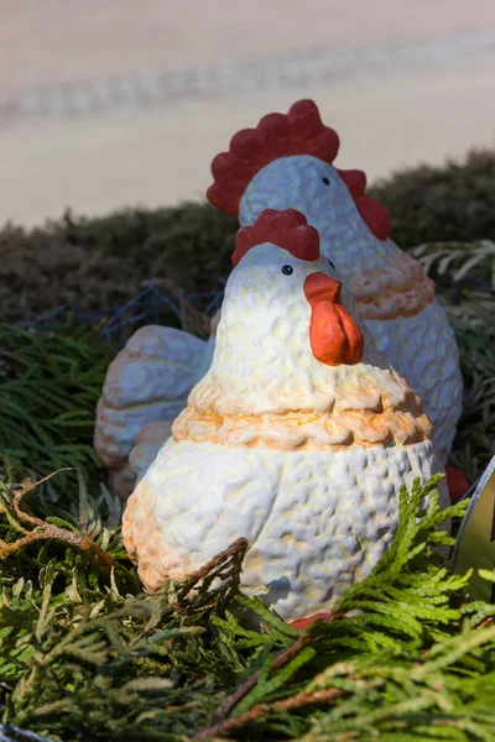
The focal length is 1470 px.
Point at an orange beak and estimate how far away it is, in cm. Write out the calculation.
Pixel: (332, 323)
Opposite edges: (314, 273), (344, 362)
Size in the image = sqrt((344 - 314)^2 + (362 - 273)^2) = 94 px
Real size ≈ 4.6 cm
Distance from the camera = focal length * real size / size in the image = 1470 * 4.6 / 94 = 71.9 cm
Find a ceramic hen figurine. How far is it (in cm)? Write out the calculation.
Pixel: (282, 435)
Opposite edges: (256, 591), (316, 231)
Size in the image = sqrt((316 - 256)^2 + (591 - 231)^2) = 365 px
Real size ≈ 17.8 cm
Distance from the camera = focal length * real size / size in the image = 1470 * 17.8 / 365 = 71.7 cm
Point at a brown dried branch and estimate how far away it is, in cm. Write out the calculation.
Pixel: (269, 710)
Opposite edges: (192, 737), (342, 690)
Size in the image = sqrt((342 - 192)^2 + (737 - 690)^2) = 157 px
Real size ≈ 6.7 cm
Distance from the camera = focal length * real size / size in the image = 1470 * 6.7 / 157 = 62.7 cm
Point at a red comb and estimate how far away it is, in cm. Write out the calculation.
Pixel: (269, 150)
Opposite edges: (207, 191), (321, 119)
Size in the image = sqrt((321 - 207)^2 + (191 - 119)^2) = 135 px
Real size ≈ 8.0 cm
Distance from the camera = focal length * real size / size in the image = 1470 * 8.0 / 135 = 87.1 cm
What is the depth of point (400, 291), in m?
0.845
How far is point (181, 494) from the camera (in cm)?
71.8
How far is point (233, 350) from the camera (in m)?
0.738
